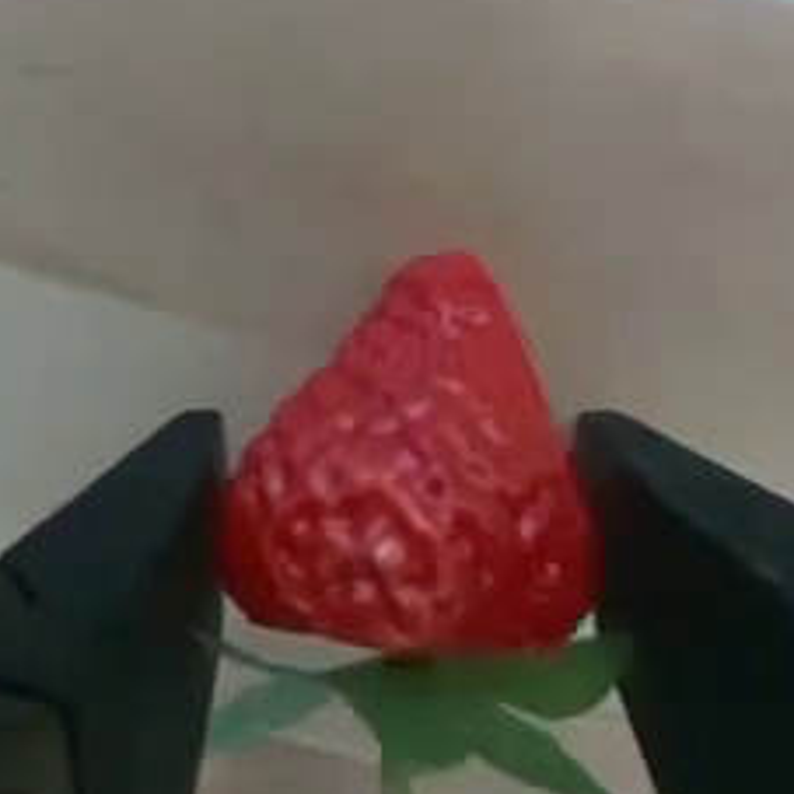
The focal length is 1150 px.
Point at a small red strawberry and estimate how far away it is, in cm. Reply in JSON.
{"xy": [407, 519], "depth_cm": 8.5}
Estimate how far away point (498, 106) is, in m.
0.104
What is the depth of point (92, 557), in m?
0.074
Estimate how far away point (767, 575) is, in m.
0.076
